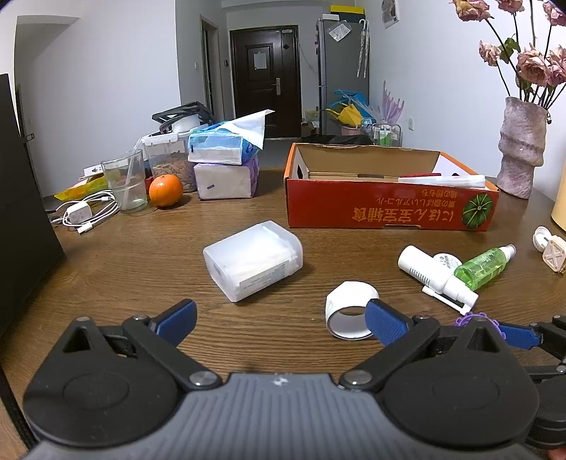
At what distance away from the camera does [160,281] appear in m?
0.271

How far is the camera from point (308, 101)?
4067 mm

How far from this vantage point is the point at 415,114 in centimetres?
150.1

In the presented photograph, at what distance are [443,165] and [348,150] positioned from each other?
0.204 metres

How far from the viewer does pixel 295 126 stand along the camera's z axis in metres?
4.303

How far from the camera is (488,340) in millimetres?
70

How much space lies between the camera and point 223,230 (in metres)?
0.361

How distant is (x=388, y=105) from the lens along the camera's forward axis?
6.437 feet

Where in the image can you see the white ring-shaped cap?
(348,311)

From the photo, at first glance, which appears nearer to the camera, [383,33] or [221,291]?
[221,291]

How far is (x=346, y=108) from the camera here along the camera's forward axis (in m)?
2.293

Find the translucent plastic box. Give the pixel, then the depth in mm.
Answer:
(253, 260), 239 mm

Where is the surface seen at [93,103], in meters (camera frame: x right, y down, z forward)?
(-2.103, -1.477, 2.115)

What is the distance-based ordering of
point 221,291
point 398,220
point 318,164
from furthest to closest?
point 318,164, point 398,220, point 221,291

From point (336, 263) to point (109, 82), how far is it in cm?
306.2

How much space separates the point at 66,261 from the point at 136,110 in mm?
2613

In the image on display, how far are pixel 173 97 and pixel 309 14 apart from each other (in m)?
2.922

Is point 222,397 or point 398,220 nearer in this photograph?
point 222,397

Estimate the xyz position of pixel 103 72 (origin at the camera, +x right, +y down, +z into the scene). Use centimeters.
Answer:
(-192.4, -176.1, 194.7)
